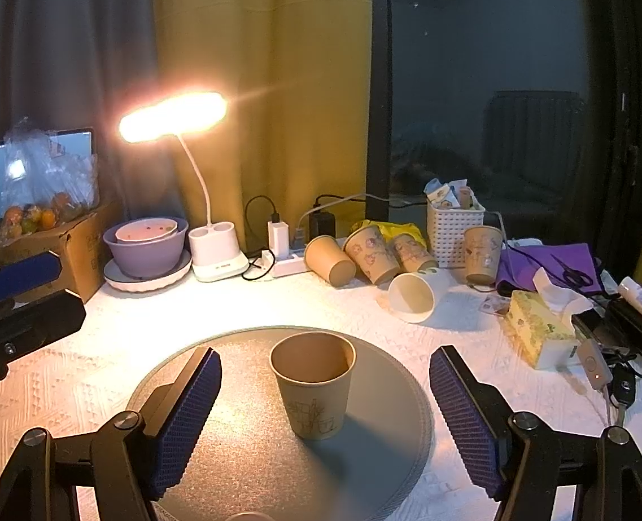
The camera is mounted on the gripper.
### Is it the case that the lit desk lamp at <172, 117> is closer to the camera than the spot at pixel <433, 142>? Answer yes or no.
Yes

### How far back from the lens is the spot at pixel <315, 369>? No need to be exact.
About 32 centimeters

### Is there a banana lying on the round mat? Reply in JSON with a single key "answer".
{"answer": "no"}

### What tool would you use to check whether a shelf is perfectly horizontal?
A spirit level

### Need to know the nearer one: the mat at <240, 458> or the white basket at <454, 233>.
The mat

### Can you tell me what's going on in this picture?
Robot gripper jaws reach over a table covered with a pale cloth, where a paper cup stands on a round grey mat and more cups, a lamp and assorted household items sit behind it.

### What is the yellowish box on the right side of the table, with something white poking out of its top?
It is a box of tissues.

